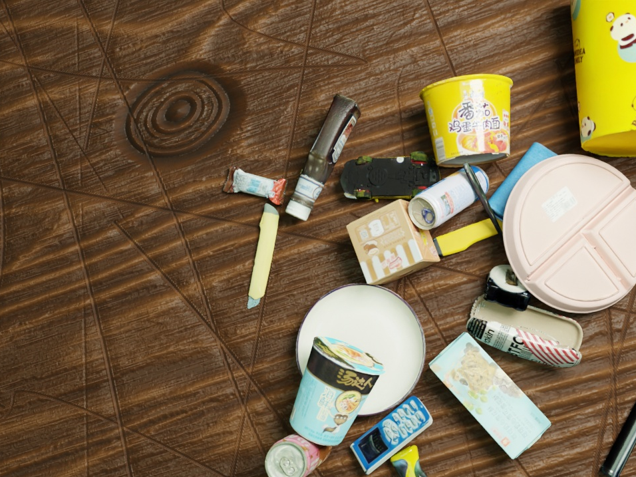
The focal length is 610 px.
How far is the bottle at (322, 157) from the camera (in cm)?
93.7
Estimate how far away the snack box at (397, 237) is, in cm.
89.4
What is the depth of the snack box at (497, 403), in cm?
86.8
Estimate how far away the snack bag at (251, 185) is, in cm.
97.2
